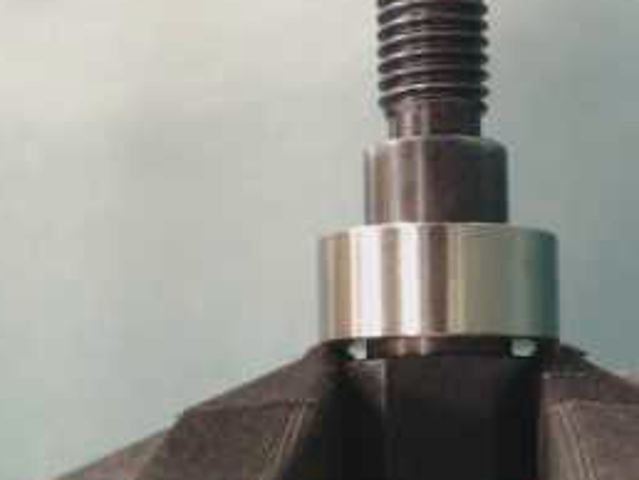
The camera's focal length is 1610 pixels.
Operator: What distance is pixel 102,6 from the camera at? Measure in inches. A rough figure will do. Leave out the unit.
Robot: 12
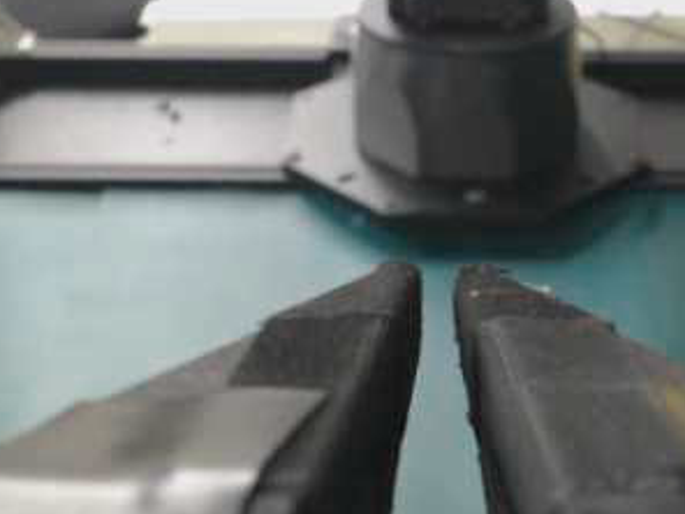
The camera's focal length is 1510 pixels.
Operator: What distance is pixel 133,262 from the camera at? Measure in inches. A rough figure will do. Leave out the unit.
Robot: 25
